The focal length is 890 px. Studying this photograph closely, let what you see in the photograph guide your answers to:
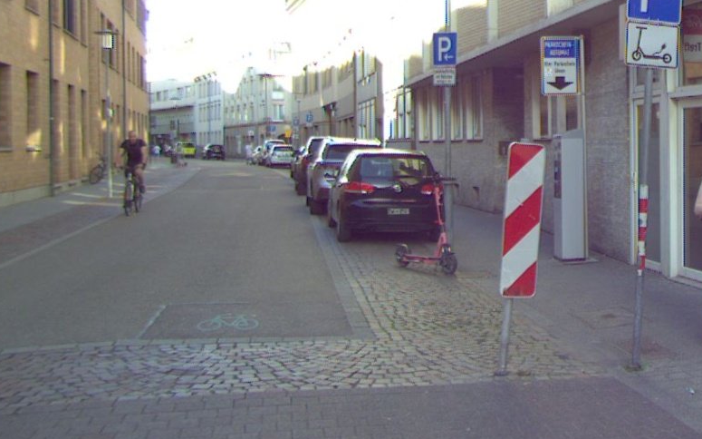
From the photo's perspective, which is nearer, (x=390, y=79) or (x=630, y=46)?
(x=630, y=46)

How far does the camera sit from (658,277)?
934 cm

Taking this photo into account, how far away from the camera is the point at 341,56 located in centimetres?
5027

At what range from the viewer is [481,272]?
5961mm

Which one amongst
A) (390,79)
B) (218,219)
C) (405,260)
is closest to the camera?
(405,260)

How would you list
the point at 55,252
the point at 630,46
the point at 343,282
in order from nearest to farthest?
the point at 630,46, the point at 343,282, the point at 55,252

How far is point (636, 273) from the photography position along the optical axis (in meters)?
9.59

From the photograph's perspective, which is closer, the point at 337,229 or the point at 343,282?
the point at 343,282

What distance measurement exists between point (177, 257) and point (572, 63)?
5.55 m

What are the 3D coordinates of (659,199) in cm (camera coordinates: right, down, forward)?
(348, -19, 968)

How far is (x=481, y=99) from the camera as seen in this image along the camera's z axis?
1960cm

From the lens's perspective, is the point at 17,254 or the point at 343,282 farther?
the point at 17,254

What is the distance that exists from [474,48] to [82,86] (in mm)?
24393

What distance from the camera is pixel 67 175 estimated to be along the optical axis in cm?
3337

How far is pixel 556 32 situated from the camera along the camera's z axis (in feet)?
37.5

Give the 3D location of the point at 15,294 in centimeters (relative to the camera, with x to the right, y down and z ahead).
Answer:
(-307, 65, 956)

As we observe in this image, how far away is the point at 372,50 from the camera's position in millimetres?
36258

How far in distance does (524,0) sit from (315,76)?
50.5m

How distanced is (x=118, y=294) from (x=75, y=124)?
2748 cm

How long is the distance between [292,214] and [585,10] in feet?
28.5

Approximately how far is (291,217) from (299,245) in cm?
457

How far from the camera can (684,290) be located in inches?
337

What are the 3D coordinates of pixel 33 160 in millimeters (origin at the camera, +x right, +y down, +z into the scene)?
(-8784, -1716, 28390)
